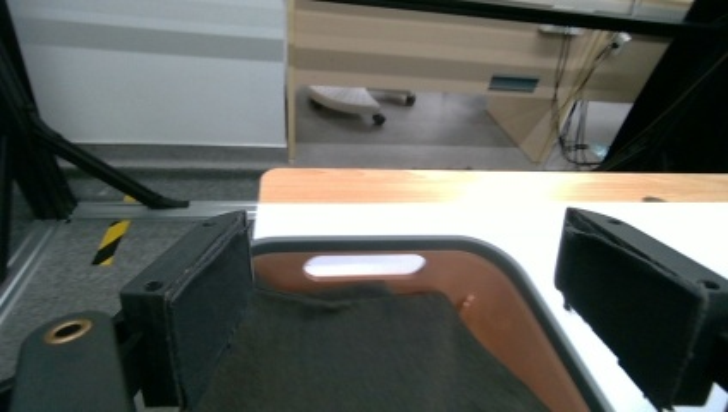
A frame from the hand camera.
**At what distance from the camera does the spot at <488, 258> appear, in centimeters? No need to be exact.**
Relative to the camera, the spot at <488, 258> sits at a depth of 26 cm.

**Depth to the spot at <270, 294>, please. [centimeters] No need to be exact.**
The camera is separated from the spot at <270, 294> by 20 cm.

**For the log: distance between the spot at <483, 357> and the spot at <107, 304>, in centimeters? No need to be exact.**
Straight-line distance, the spot at <483, 357> to the spot at <107, 304>: 104 cm.

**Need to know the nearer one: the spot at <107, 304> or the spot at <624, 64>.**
In the comparison between the spot at <107, 304> and the spot at <624, 64>, the closer to the camera is the spot at <107, 304>.

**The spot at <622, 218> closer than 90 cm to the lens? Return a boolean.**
true

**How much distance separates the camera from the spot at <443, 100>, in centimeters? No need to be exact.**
Measured from the camera, the spot at <443, 100> is 224 cm away.

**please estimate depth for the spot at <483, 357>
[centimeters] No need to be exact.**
The distance from the camera to the spot at <483, 357> is 23 cm.

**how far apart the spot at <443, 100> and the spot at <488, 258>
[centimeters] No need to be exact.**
In the real scene, the spot at <443, 100> and the spot at <488, 258> are separated by 213 cm, point to point.

